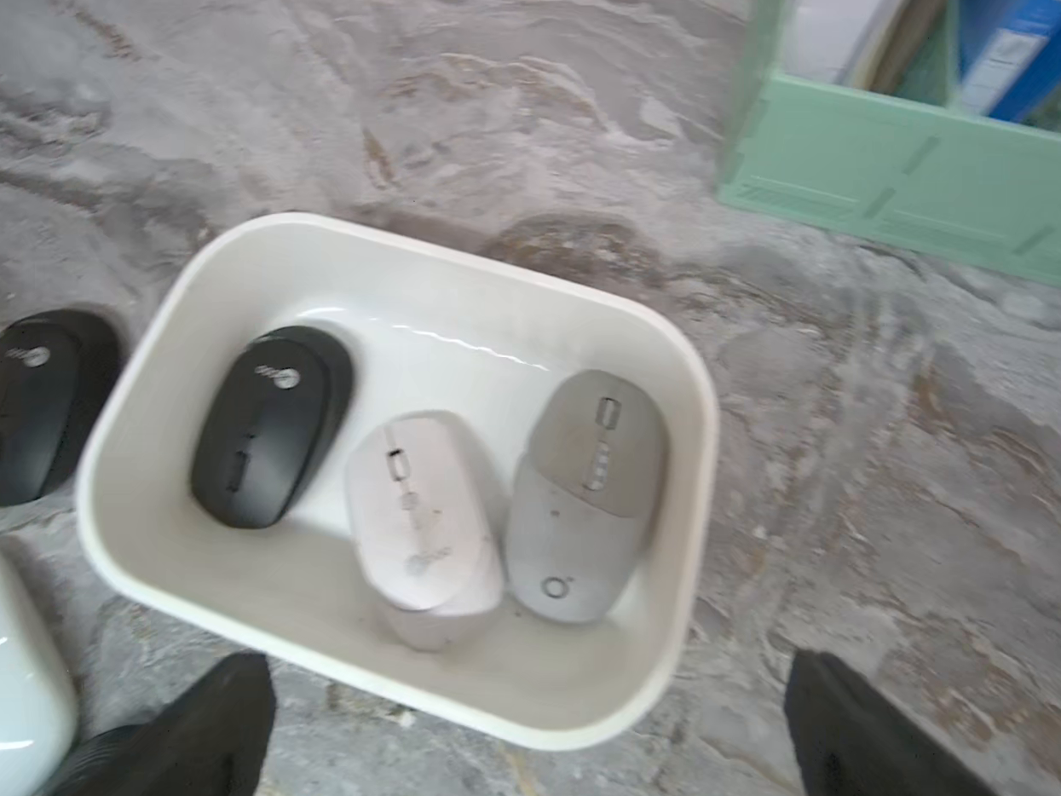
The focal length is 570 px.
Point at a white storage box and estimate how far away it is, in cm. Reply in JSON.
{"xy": [467, 333], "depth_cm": 31.8}
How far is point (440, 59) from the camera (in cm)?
39.8
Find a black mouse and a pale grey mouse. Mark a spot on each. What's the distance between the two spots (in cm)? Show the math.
Black mouse: pixel (285, 390), depth ≈ 27.7 cm
Pale grey mouse: pixel (597, 447), depth ≈ 26.5 cm
Gap across the image ≈ 15.1 cm
Depth gap = 27.7 − 26.5 = 1.2 cm
Distance = √(gap across the image² + depth gap²) = √(15.1² + 1.2²) = 15.1 cm
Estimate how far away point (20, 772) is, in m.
0.246
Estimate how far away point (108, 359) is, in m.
0.304
